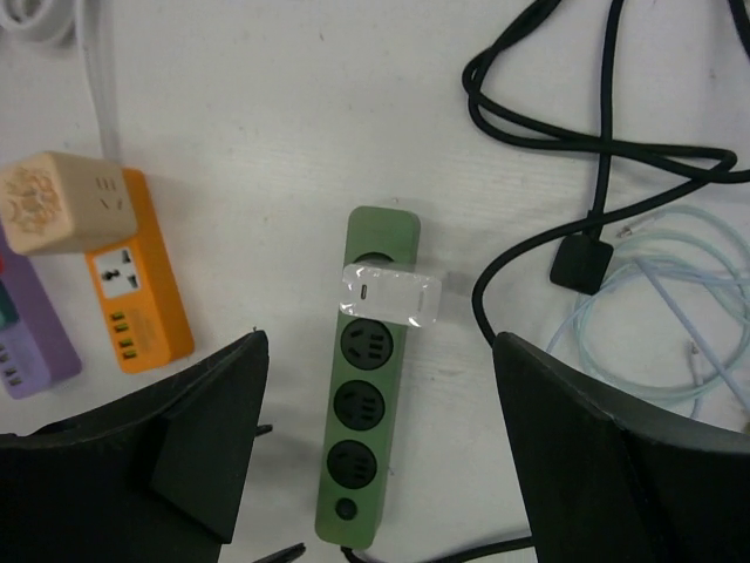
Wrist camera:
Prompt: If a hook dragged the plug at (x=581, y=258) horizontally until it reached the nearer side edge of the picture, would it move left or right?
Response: right

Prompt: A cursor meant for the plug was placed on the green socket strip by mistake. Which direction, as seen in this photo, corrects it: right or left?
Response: right

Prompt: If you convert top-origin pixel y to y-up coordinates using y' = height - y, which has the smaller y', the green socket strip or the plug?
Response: the green socket strip

